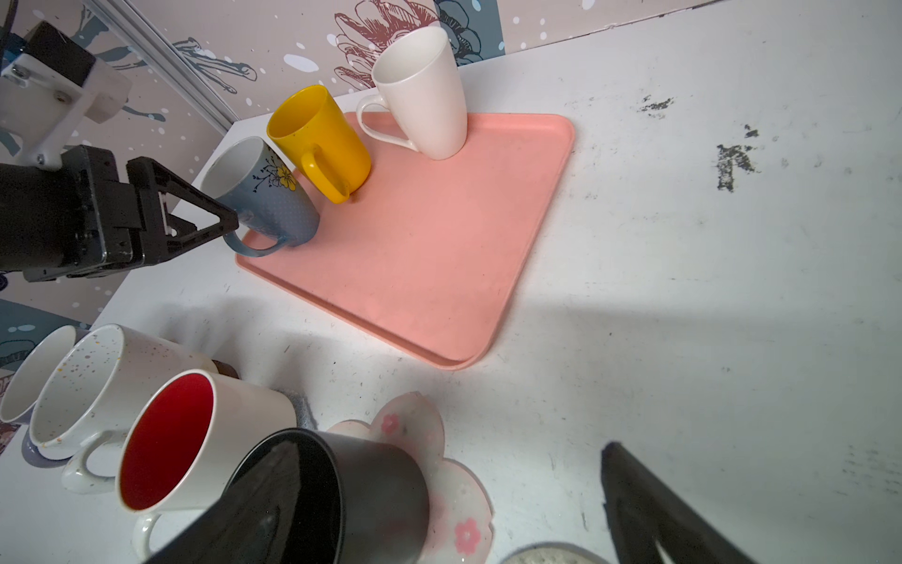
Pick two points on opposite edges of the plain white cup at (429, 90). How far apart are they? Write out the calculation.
Actual size: about 9.8 cm
Edge pixels: (372, 70), (465, 103)
Size in pixels = sqrt((465 - 372)^2 + (103 - 70)^2) = 99 px
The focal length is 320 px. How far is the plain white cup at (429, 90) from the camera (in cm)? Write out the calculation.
Depth = focal length * actual size / size in pixels = 320 * 9.8 / 99 = 31.7 cm
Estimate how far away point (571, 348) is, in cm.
23.4
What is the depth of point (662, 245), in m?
0.245
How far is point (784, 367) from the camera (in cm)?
18.7
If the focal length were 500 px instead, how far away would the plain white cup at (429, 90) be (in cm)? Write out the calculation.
Depth = focal length * actual size / size in pixels = 500 * 9.8 / 99 = 49.5 cm
